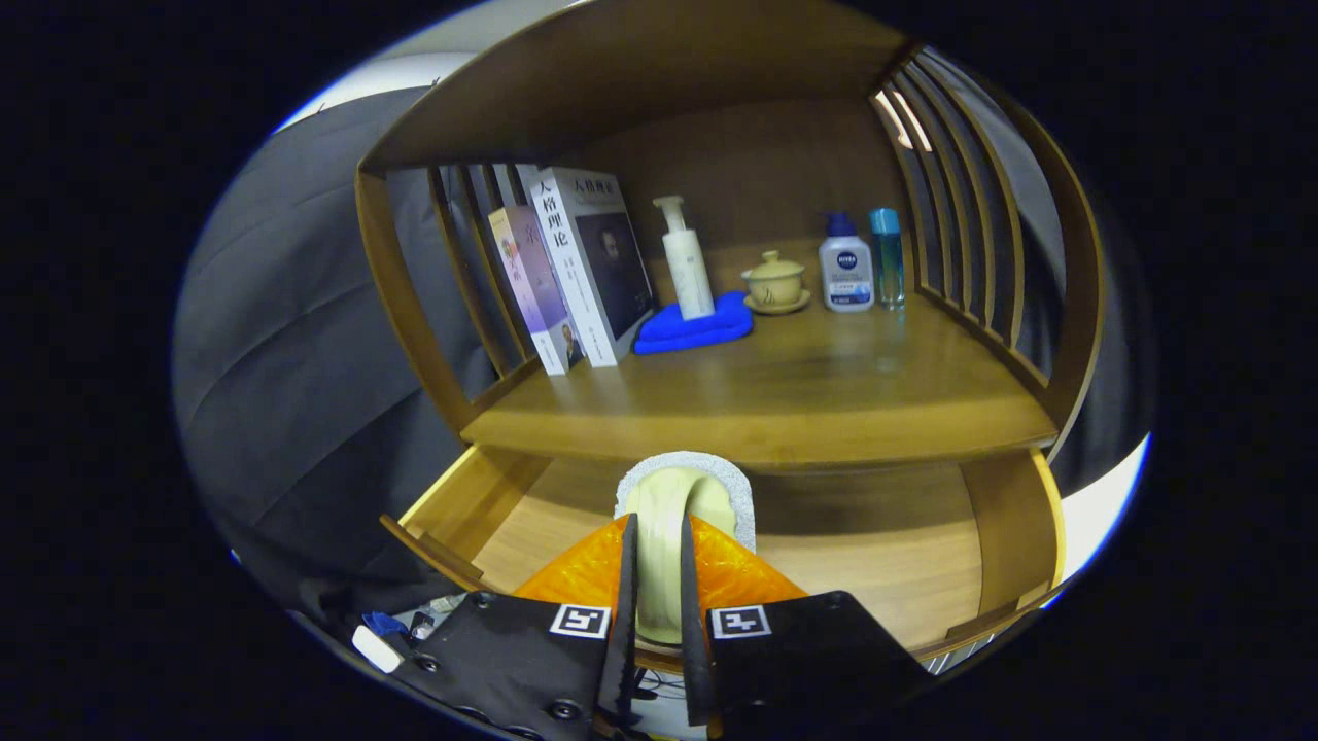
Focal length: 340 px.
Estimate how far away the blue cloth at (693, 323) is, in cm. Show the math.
Physical size ≈ 13.3 cm
Edges: (637, 336), (749, 312)
Size in pixels = √((749 - 637)² + (336 - 312)²) = 115 px
Depth = focal length · physical size / size in pixels = 340 · 13.3 / 115 = 39.3 cm
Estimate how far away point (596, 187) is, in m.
0.355
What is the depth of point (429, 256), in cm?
70.4
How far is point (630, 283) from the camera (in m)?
0.427
